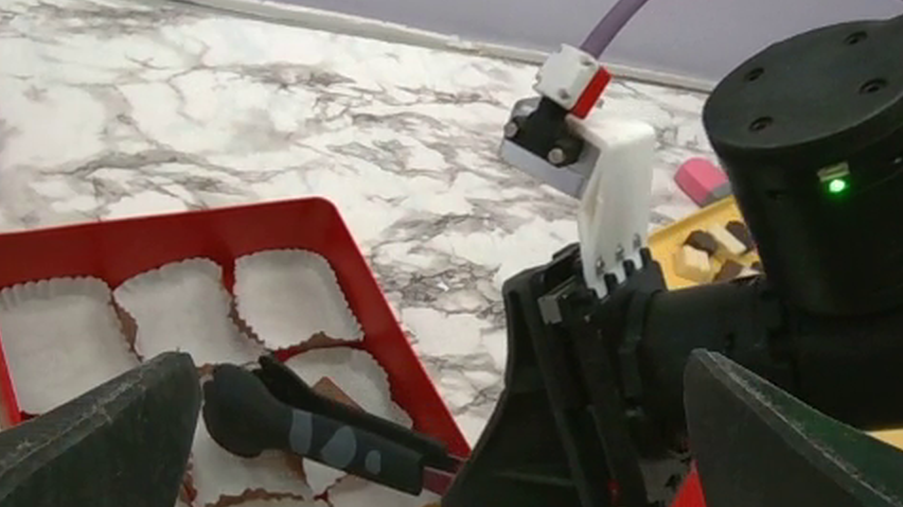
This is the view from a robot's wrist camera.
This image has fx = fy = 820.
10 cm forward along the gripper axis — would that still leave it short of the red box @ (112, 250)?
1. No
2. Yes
2
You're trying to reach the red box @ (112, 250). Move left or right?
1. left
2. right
1
